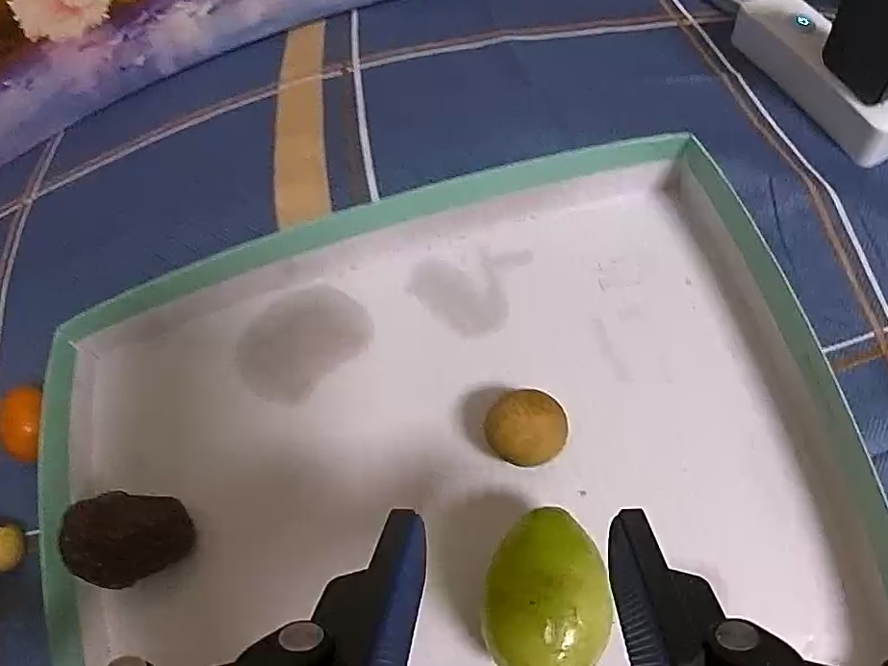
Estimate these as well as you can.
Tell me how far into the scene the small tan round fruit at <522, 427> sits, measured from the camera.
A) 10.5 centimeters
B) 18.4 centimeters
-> B)
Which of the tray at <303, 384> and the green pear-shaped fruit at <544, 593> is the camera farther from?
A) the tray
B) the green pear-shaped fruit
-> A)
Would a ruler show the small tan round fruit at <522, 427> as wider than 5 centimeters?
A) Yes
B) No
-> B)
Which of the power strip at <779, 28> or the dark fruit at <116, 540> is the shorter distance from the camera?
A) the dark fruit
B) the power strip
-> A)
